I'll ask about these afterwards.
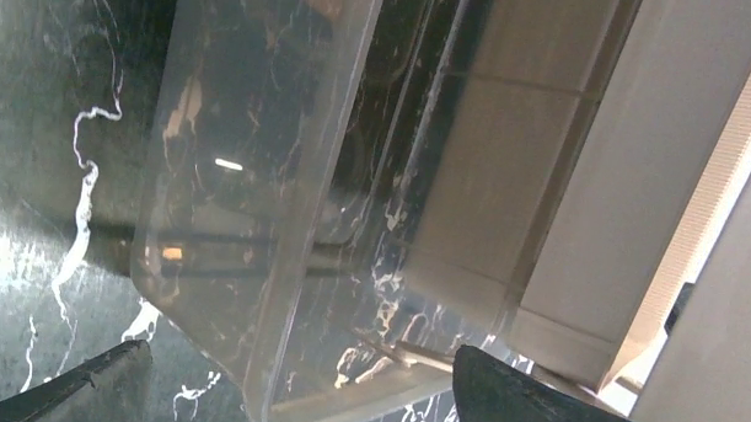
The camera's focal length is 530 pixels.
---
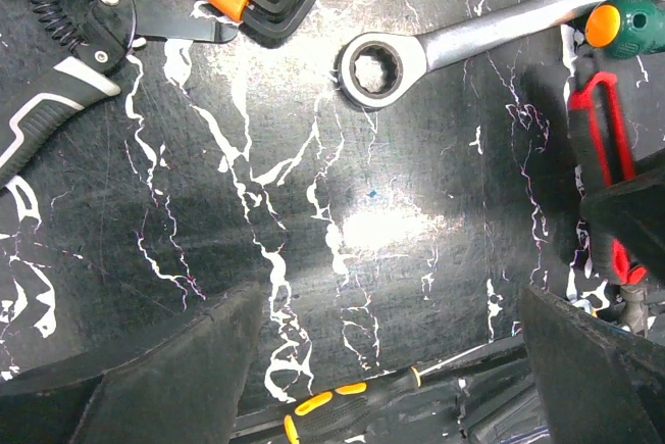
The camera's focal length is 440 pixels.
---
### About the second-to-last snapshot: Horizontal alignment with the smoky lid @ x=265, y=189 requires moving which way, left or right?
Left.

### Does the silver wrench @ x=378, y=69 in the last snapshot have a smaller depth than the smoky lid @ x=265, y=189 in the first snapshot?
No.

